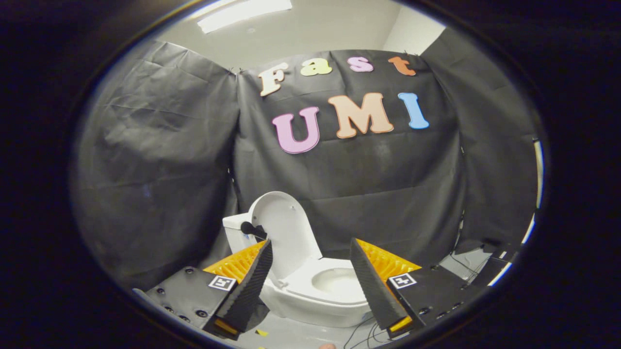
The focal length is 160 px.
The white toilet @ (315, 295) or the spot at (248, 170): which one is farther away from the camera?
spot at (248, 170)
Is the gap between the camera and the spot at (185, 168) smaller than 1000 millimetres? Return a boolean.
true
camera to the spot at (322, 219) distance pls
Answer in millimeters. A rough figure will do. Leave out the unit.
877
